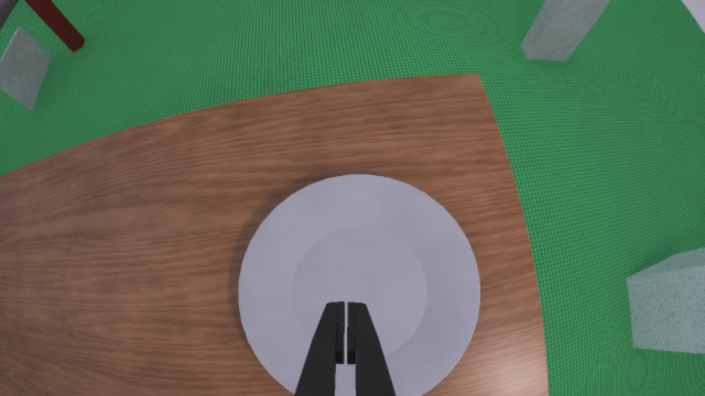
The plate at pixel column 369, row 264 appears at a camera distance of 0.291 m.
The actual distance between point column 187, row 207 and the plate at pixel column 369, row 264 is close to 0.202 m.
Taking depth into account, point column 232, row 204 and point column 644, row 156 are 2.015 m apart.
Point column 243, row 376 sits 0.265 m from the camera.
